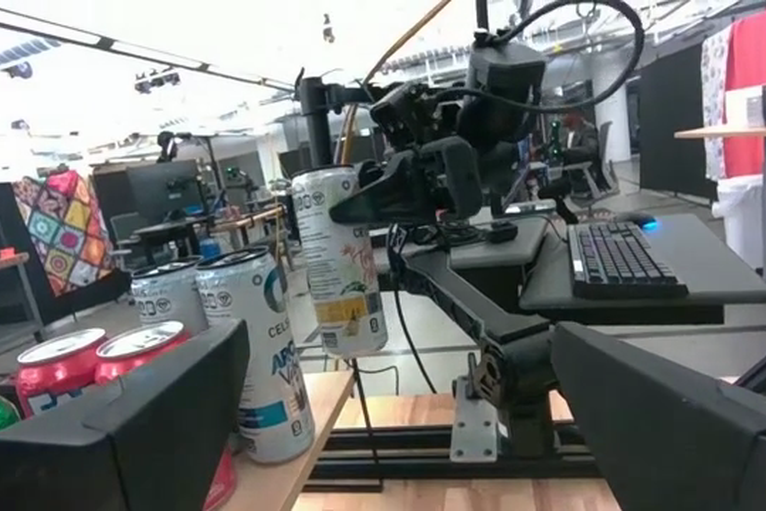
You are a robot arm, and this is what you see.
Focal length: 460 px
> Along the approach direction, how far must the gripper still advance to reach the canned beverage at (58, 364) in centimeters? Just the number.
16.0
> Find the distance between the tall can at (345, 290) and the camera. Give it in centimeters. Just the number.
36.6
> What's the along-axis gap between the gripper tips and the silver can at (165, 293) in centimeters? Just the number.
20.4
> Left of the end effector or right of it, where's the canned beverage at (58, 364)?
left
